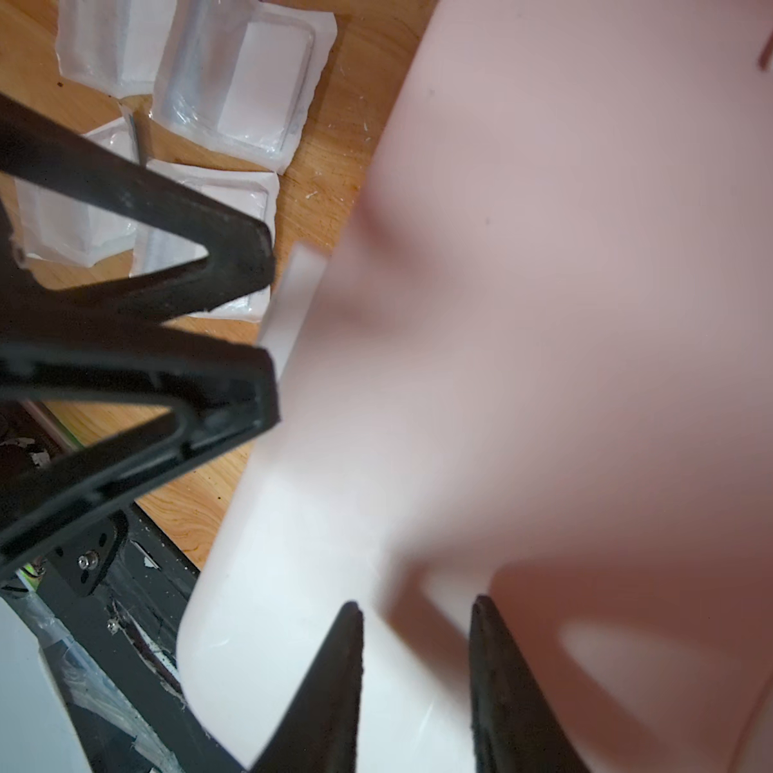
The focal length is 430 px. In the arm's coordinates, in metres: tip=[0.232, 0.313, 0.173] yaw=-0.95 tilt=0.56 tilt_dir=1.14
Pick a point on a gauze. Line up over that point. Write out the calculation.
Gauze: at (235, 94)
Spot straight below the gripper: (428, 615)
Error right in the image ≈ -0.184 m
Error up in the image ≈ 0.234 m
Image right, in the arm's axes = (cos(yaw), sin(yaw)) = (cos(-0.95), sin(-0.95)) = (0.582, -0.813)
Image up, in the arm's axes = (-sin(yaw), cos(yaw)) = (0.813, 0.582)
Move = error right · image right + error up · image up = -0.184 · (0.582, -0.813) + 0.234 · (0.813, 0.582) = (0.083, 0.286) m
Target = tip + move = (0.232, 0.313) + (0.083, 0.286) = (0.315, 0.599) m
Distance to move = √(0.083² + 0.286²) = 0.298 m
Lined up before moving (within 0.02 m)? 0.298 ≥ 0.02, so no
